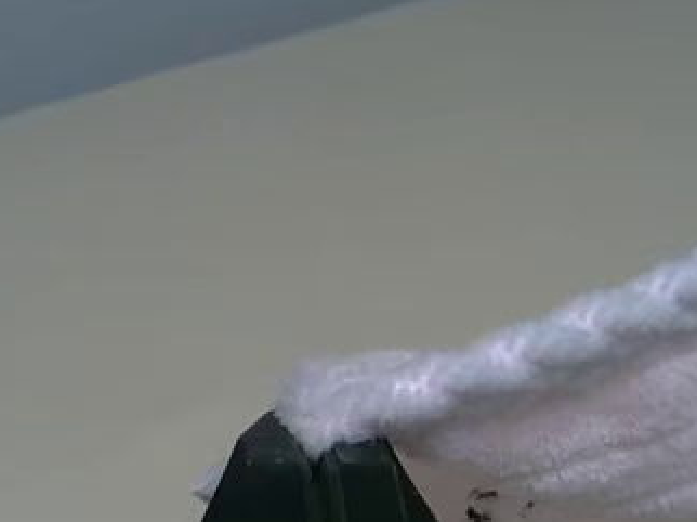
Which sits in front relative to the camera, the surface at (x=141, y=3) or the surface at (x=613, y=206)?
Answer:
the surface at (x=613, y=206)
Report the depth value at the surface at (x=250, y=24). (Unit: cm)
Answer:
120.9 cm
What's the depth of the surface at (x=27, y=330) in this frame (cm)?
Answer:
54.0 cm
